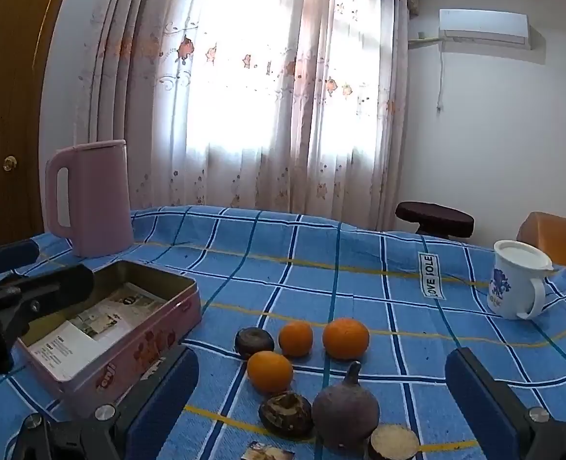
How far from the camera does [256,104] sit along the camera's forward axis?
140.8cm

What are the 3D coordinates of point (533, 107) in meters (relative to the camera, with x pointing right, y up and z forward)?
(1.913, 1.065, 1.597)

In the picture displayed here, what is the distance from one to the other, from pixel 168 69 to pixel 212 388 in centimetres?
124.5

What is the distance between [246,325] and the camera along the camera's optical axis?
0.322 metres

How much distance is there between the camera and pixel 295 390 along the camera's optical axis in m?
0.230

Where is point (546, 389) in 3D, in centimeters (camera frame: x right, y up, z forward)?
(27.5, -16.2, 18.6)

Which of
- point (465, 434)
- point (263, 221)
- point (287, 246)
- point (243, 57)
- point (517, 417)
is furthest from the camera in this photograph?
point (243, 57)

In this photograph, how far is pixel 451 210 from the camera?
2.086 m

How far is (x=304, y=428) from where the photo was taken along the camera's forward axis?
178 mm

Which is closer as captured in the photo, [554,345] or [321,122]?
[554,345]

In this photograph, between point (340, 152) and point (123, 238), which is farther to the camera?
point (340, 152)

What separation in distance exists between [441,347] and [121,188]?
0.587m

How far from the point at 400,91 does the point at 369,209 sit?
108.4 cm

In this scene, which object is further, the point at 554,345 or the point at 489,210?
the point at 489,210

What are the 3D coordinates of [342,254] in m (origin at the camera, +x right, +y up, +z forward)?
(0.097, -0.040, 0.485)

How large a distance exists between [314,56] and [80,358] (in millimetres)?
1757

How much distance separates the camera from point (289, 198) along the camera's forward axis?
1.629 metres

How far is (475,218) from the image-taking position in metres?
2.117

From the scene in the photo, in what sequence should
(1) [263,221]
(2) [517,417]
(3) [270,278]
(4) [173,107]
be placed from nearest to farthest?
(2) [517,417], (3) [270,278], (1) [263,221], (4) [173,107]

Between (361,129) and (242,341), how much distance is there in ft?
6.892

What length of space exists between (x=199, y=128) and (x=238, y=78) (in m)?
0.316

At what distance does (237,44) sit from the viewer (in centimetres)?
121.7

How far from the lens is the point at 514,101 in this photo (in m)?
1.705
